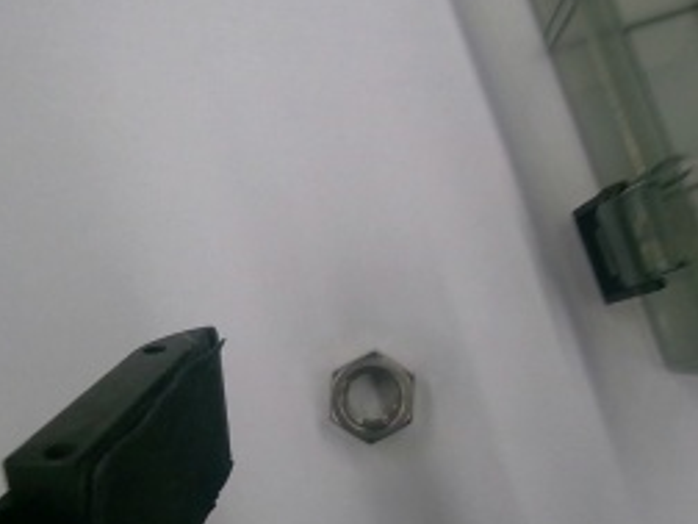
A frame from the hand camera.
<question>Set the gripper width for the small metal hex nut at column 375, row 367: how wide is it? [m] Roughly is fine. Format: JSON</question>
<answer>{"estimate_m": 0.02}</answer>
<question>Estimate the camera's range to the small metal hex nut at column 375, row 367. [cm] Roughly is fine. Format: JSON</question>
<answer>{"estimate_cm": 15}</answer>
